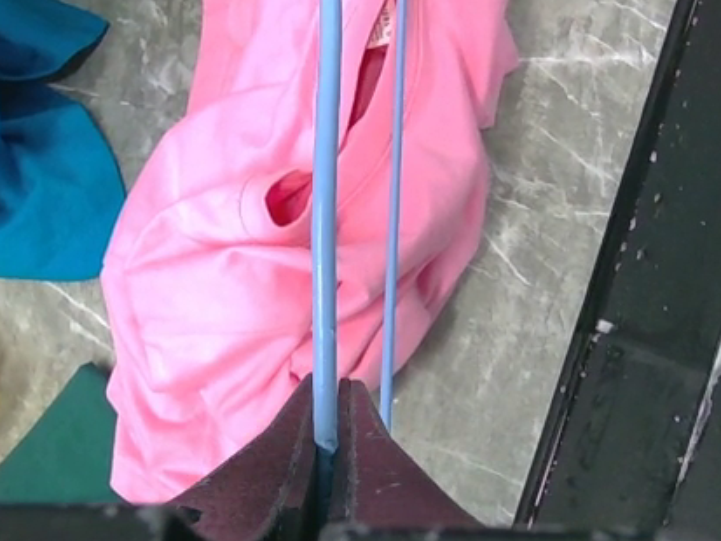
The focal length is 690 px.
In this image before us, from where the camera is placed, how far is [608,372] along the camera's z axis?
1.180ft

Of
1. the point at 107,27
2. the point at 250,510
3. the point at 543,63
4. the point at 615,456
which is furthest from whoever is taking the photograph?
the point at 107,27

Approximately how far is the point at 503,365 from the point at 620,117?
0.499 ft

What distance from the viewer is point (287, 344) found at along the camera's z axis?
0.322 metres

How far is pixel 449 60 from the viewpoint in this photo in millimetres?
349

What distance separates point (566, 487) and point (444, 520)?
309mm

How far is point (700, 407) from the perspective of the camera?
1.132 feet

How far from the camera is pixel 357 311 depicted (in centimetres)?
31.8

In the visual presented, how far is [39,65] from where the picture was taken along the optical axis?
0.440m

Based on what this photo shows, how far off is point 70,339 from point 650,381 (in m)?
0.345

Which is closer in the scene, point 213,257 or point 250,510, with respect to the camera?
point 250,510

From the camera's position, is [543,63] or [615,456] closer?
[615,456]

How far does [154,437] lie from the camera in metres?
0.375

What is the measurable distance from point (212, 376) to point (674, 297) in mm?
244

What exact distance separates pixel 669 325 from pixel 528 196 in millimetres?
103

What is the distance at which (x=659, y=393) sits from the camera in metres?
0.351

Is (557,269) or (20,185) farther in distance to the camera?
(20,185)

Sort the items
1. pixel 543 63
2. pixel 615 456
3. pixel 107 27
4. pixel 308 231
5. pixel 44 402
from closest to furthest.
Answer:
pixel 308 231 → pixel 615 456 → pixel 543 63 → pixel 44 402 → pixel 107 27

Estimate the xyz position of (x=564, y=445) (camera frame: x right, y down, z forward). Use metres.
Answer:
(0.109, 0.094, 0.358)

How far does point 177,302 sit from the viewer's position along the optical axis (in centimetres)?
33.0

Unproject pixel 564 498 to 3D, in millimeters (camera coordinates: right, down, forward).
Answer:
(108, 121, 353)

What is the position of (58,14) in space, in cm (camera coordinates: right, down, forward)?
(-19.7, -16.6, 45.5)

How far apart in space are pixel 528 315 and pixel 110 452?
0.256m
